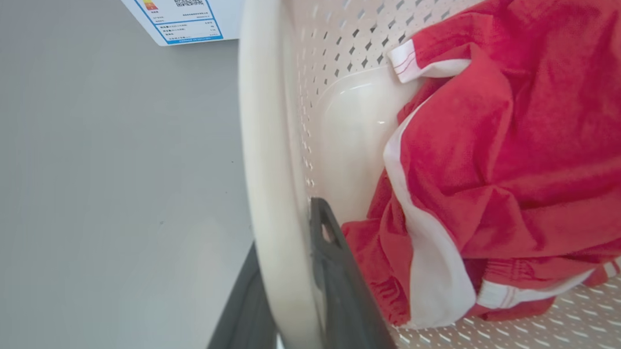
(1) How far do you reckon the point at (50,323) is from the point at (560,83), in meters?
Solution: about 0.414 m
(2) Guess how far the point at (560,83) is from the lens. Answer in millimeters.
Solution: about 160 mm
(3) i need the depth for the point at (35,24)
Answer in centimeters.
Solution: about 23.7 cm
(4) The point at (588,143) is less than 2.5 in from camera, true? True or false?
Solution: false
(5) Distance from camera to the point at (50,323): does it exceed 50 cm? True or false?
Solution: false
